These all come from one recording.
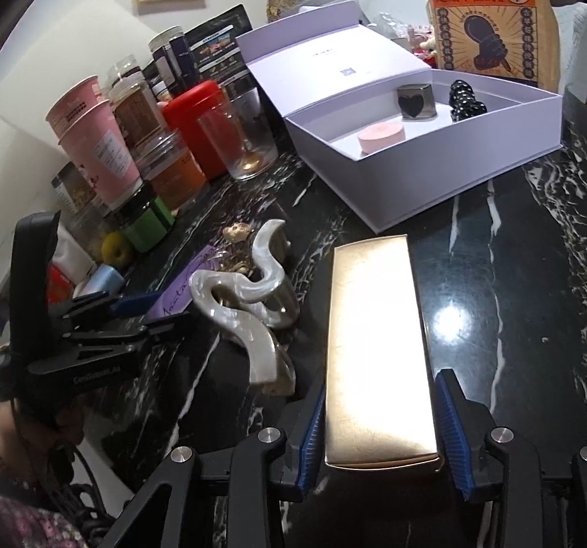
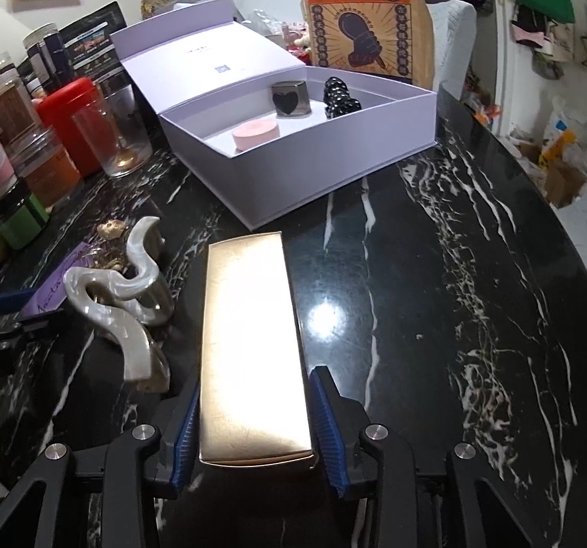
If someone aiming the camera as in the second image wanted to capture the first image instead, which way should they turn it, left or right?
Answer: Left.
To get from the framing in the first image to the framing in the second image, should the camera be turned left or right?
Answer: Right.
